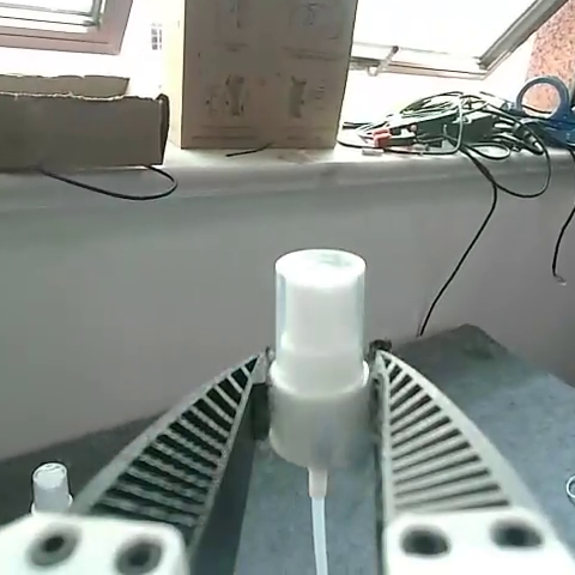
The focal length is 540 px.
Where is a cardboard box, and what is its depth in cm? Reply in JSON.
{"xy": [256, 68], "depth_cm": 52.0}
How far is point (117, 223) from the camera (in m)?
0.47
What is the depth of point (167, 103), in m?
0.40
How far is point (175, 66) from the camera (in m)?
0.50
